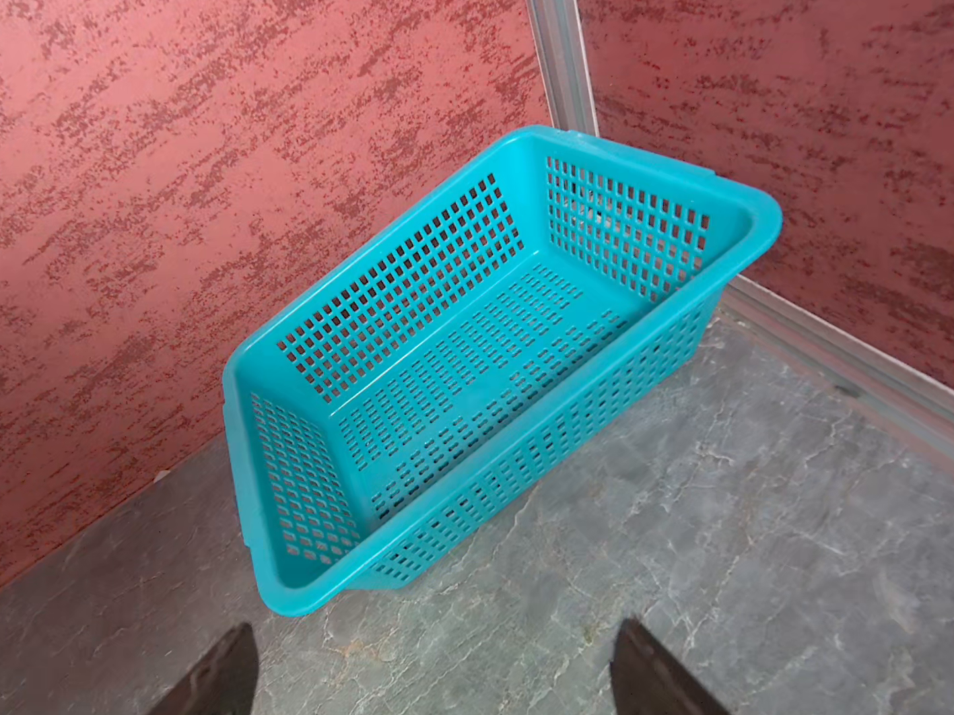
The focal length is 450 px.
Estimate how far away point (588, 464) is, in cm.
32.5
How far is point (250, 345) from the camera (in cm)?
41.3
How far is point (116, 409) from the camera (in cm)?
50.8
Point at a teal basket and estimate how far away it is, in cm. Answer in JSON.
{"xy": [514, 312], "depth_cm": 44.2}
